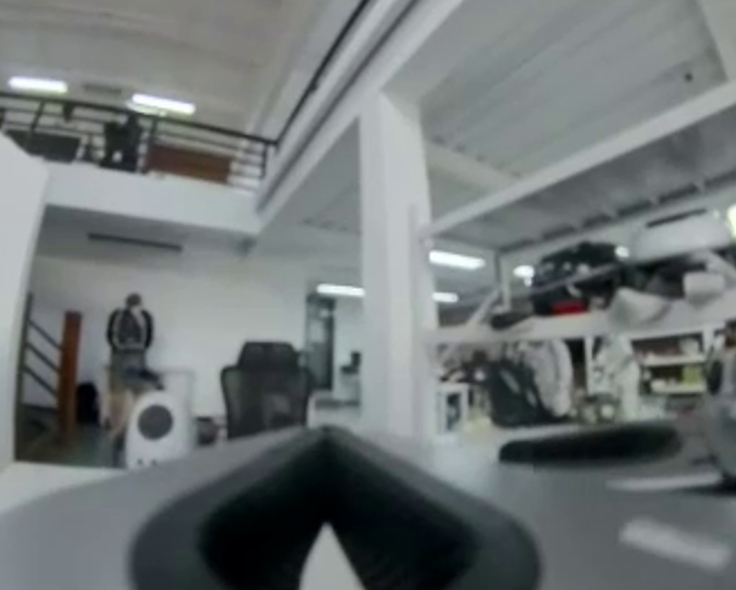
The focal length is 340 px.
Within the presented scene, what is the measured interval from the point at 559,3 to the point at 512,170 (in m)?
1.70

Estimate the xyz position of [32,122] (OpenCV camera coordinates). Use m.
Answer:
(-3.717, -1.885, 2.403)

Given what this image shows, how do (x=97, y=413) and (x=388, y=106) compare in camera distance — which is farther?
(x=97, y=413)

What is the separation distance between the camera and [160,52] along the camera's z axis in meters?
4.31

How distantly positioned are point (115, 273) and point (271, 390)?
3.49 m

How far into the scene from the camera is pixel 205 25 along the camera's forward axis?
13.314 feet

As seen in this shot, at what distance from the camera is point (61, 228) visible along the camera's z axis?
3324 millimetres

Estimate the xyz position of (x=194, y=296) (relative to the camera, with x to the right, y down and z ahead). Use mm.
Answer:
(-2360, 46, 4264)

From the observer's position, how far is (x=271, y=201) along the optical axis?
3.25m

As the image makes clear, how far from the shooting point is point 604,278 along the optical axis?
0.90 meters

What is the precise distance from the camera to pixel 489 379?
61.18 inches

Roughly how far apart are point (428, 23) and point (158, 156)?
3386 mm

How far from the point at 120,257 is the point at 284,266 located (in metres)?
2.39

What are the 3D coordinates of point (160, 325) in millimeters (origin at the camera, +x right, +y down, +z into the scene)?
(-2702, 448, 3965)

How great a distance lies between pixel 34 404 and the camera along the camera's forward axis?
289.9 cm

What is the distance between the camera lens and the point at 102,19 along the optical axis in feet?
10.93

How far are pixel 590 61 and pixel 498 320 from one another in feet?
5.96

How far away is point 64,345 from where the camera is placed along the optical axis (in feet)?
7.82

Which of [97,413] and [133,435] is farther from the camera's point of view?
[97,413]

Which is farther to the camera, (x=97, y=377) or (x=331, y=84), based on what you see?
(x=97, y=377)

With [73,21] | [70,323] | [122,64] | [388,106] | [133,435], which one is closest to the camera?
[133,435]

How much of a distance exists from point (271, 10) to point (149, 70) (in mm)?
2625

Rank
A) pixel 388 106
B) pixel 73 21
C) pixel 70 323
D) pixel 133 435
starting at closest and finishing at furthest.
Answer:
pixel 133 435
pixel 388 106
pixel 70 323
pixel 73 21
